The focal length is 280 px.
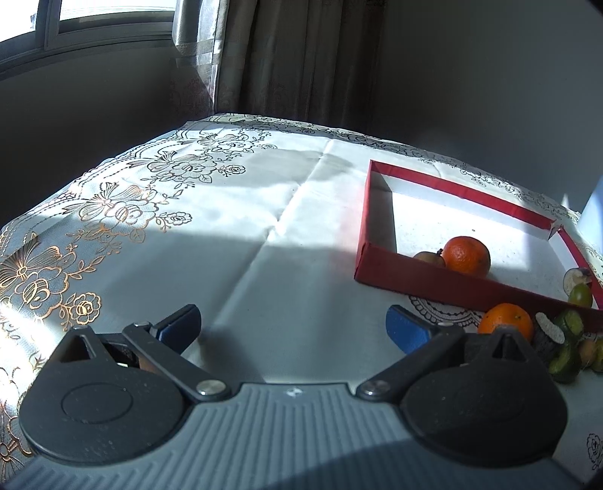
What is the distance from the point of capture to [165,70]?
601 mm

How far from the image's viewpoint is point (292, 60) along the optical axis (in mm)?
704

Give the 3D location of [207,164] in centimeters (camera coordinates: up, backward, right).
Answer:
(9.5, -33.9, -11.1)

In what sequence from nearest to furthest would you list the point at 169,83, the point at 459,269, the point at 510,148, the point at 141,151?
the point at 459,269 → the point at 141,151 → the point at 169,83 → the point at 510,148

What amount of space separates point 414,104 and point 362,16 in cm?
45.7

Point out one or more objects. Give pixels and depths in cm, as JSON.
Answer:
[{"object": "orange", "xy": [467, 254], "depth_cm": 19.0}, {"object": "red-walled tray", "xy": [414, 277], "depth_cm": 18.2}, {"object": "brownish fruit", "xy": [427, 258], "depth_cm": 18.9}]

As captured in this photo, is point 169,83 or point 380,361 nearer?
point 380,361

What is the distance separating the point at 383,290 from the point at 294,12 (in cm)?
80.6

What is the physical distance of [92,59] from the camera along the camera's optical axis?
44.1 centimetres

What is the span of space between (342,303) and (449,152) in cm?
118.7

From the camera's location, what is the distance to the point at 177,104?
63.3 cm

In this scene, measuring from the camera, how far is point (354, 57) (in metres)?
0.968

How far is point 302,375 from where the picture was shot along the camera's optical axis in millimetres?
136

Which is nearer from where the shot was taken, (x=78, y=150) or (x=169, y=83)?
(x=78, y=150)

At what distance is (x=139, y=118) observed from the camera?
61.2 cm

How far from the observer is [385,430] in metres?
0.045

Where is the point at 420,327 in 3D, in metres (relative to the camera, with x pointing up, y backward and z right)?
(-0.036, -0.102, 0.051)

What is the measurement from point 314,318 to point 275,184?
185mm
